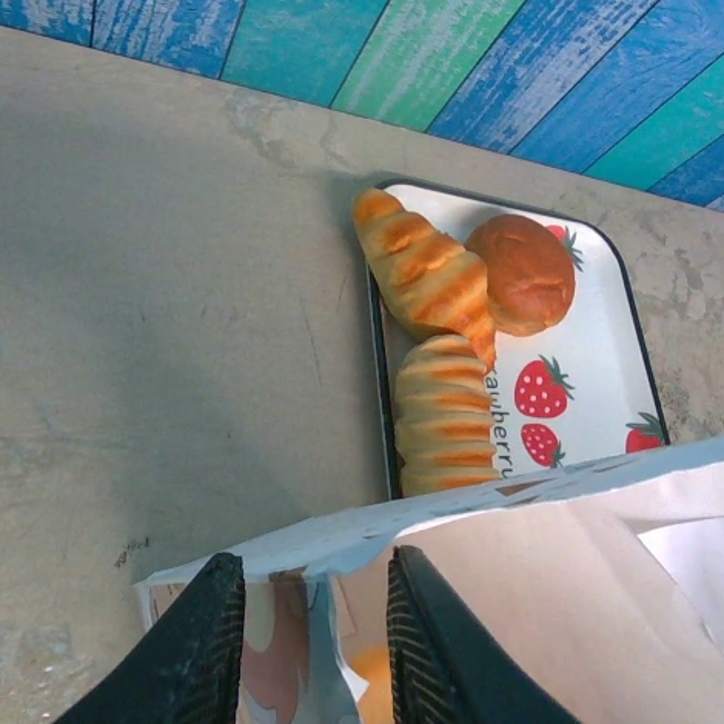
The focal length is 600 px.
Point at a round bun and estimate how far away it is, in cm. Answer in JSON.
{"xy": [524, 271], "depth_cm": 43.7}
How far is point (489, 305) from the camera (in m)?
0.45
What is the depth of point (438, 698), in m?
0.06
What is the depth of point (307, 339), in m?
0.40
